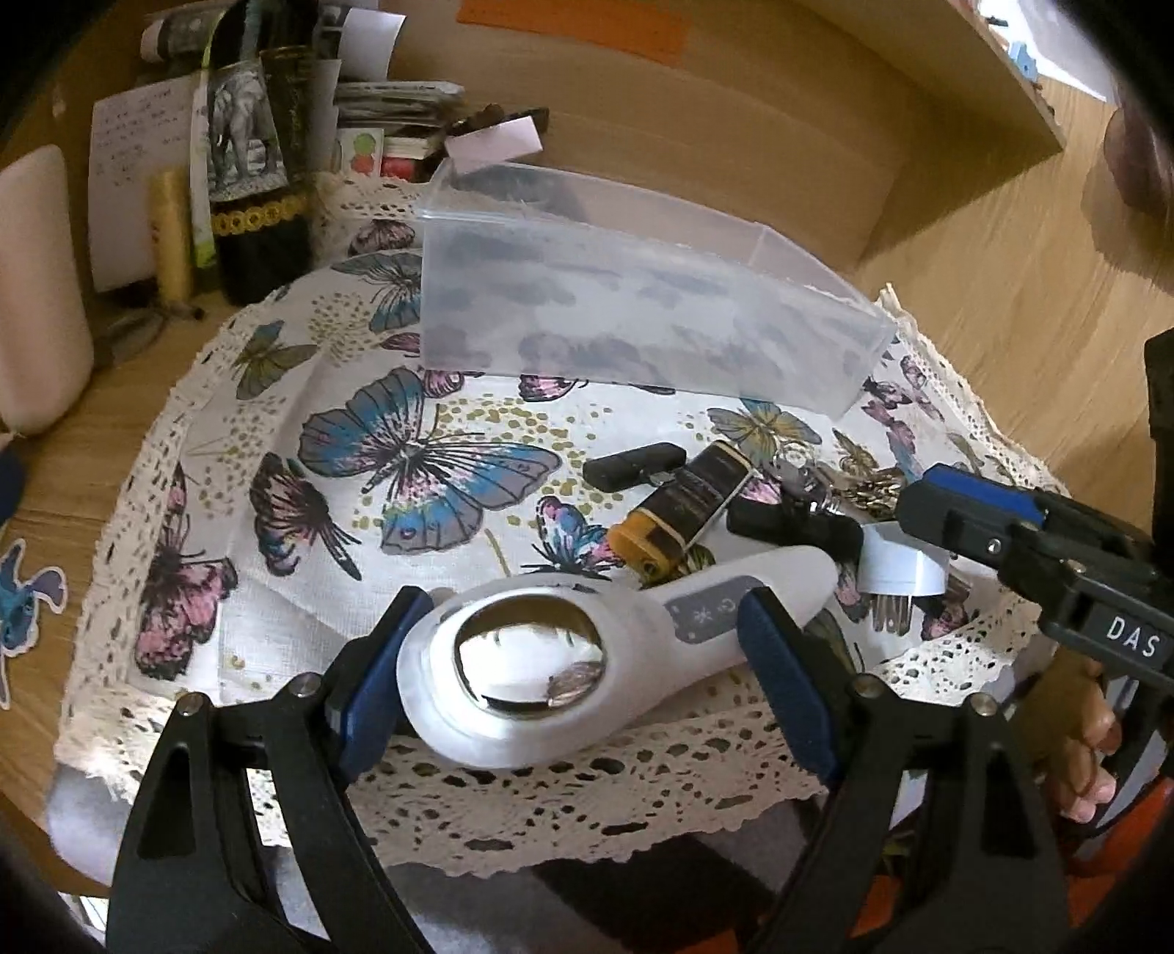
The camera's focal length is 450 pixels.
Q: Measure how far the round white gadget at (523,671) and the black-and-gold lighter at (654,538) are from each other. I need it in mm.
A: 75 mm
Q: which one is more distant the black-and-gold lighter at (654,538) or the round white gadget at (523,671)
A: the black-and-gold lighter
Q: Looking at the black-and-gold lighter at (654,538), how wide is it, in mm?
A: 22 mm
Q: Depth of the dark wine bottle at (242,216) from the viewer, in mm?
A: 168 mm
